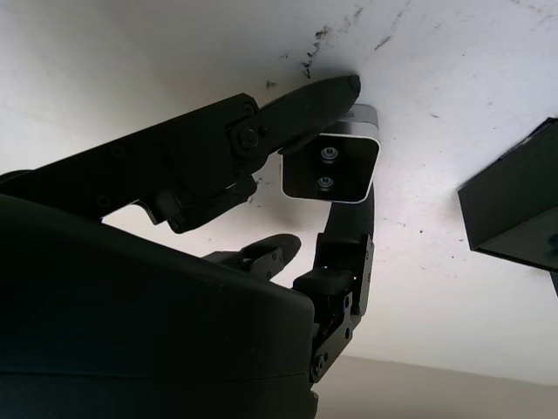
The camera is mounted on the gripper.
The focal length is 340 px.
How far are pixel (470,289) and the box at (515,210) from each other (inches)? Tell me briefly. 7.9 inches or so.
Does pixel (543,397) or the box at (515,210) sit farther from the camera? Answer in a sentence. Pixel (543,397) lies farther out.
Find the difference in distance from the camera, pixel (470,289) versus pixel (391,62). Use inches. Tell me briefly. Something like 7.5 inches.
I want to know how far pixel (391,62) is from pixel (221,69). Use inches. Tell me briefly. ~2.7 inches
